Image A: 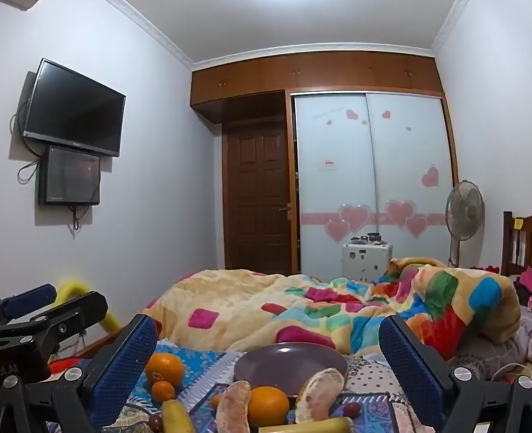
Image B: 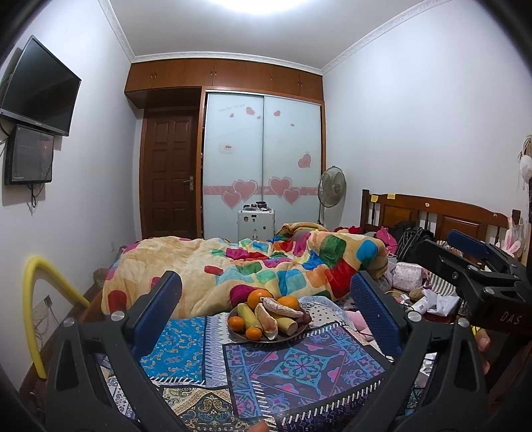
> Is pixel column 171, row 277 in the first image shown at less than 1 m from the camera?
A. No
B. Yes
A. No
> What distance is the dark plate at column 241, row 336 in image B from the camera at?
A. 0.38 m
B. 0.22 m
A. 0.38 m
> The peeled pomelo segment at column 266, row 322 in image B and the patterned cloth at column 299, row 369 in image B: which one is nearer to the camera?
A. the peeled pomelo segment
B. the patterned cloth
B. the patterned cloth
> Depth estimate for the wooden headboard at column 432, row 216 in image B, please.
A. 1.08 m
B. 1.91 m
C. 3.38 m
A. 1.08 m
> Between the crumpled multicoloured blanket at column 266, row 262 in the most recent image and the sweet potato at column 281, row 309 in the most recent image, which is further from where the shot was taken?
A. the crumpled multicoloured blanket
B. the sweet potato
A. the crumpled multicoloured blanket
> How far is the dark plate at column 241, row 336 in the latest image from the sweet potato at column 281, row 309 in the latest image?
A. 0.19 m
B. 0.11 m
B. 0.11 m
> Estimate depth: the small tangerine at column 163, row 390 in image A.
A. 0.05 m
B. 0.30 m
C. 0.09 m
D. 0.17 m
B. 0.30 m
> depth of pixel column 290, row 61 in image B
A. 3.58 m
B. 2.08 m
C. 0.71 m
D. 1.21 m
B. 2.08 m
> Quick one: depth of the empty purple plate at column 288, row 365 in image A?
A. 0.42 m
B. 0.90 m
A. 0.42 m
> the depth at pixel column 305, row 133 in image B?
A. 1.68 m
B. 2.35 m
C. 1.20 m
B. 2.35 m
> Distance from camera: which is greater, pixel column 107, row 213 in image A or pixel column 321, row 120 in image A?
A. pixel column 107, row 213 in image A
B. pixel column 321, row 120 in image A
B. pixel column 321, row 120 in image A
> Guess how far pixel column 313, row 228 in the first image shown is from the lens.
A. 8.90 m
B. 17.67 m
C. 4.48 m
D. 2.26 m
D. 2.26 m
